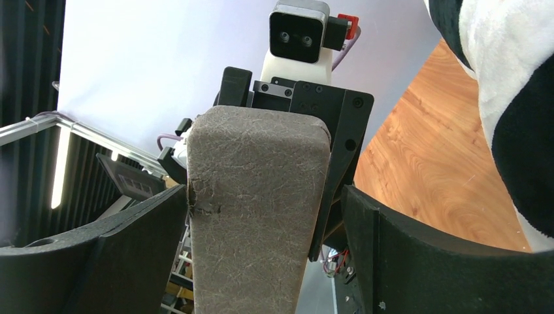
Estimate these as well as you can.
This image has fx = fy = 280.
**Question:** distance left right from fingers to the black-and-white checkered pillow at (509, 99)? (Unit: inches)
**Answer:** right: 6.1

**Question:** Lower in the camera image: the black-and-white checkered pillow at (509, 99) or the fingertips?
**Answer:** the fingertips

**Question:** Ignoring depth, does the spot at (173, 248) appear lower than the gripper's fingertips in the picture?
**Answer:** yes

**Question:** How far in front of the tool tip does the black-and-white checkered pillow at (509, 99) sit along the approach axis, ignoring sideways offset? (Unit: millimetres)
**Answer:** 61

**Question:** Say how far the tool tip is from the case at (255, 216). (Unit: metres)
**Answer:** 0.014

